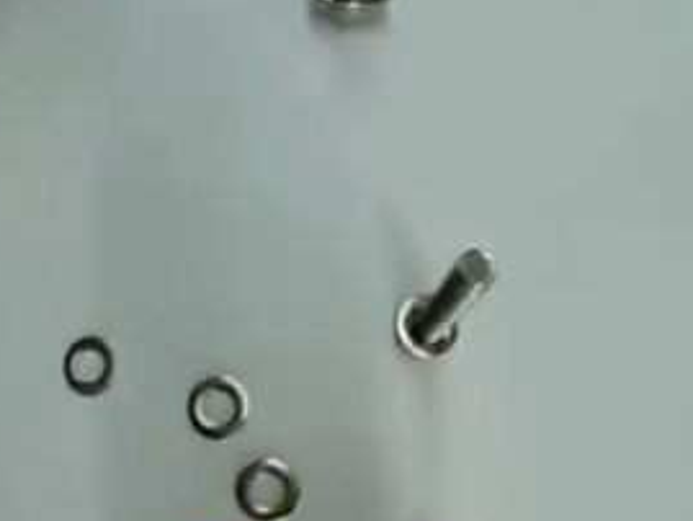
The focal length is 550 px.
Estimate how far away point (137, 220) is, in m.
0.183
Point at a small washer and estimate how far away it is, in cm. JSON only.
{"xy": [269, 470], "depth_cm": 16.0}
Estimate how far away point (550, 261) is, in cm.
17.8
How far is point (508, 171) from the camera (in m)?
0.187
